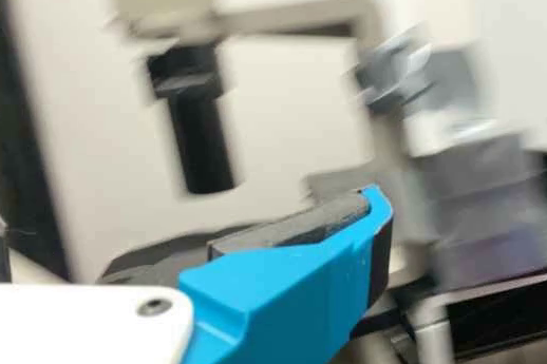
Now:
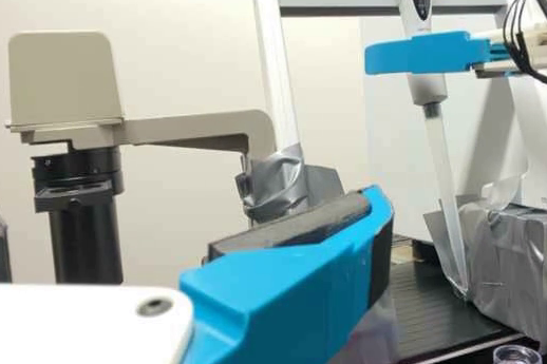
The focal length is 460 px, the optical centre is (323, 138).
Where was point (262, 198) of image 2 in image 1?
[377, 92]
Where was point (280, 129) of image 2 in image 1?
[388, 12]
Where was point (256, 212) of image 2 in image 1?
[371, 108]
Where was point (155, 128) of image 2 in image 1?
[257, 17]
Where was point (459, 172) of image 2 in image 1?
out of view
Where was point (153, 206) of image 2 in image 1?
[247, 133]
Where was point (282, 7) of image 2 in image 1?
out of view
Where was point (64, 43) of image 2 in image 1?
out of view
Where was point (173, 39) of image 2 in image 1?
out of view
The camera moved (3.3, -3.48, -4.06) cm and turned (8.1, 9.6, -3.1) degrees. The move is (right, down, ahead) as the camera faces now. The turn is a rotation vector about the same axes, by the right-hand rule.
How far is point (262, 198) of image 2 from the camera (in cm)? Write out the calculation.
Same point in image 1: (377, 92)
Lens distortion: small
Without the rotation = (377, 92) rotated by (-8.1, -9.6, 3.1) degrees = (300, 158)
Shift in y = 158 - 198 = -40 px
Pixels from centre = 158 - 138 = 20 px
Depth = (focal length * move down - pixels from centre * move ahead) / shift = (460 * (-3.48) - 20 * (-4.06)) / (-40) = (-1600.8 - (-81.2)) / (-40) = -1519.6 / (-40) = 38.0 cm
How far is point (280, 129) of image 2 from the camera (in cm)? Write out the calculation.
Same point in image 1: (388, 12)
Lens distortion: small
Without the rotation = (388, 12) rotated by (-8.1, -9.6, 3.1) degrees = (314, 82)
Shift in y = 82 - 129 = -47 px
Pixels from centre = 82 - 138 = -56 px
Depth = (focal length * move down - pixels from centre * move ahead) / shift = (460 * (-3.48) - (-56) * (-4.06)) / (-47) = (-1600.8 - 227.36) / (-47) = -1828.16 / (-47) = 38.9 cm
